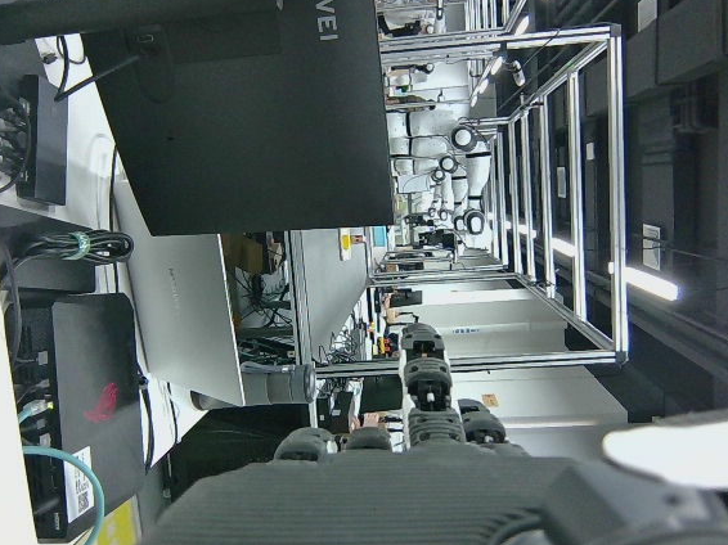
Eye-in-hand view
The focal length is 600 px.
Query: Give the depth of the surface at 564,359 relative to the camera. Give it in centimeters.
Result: 207.5 centimeters.
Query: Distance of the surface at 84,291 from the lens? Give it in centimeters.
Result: The depth is 75.5 centimeters.
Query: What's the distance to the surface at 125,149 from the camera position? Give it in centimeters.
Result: Roughly 71.1 centimeters from the viewpoint.
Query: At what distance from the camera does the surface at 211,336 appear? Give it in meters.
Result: Maybe 0.826 meters.
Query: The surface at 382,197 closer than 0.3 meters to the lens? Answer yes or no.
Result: no
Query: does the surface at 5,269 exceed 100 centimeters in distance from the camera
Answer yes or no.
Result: no
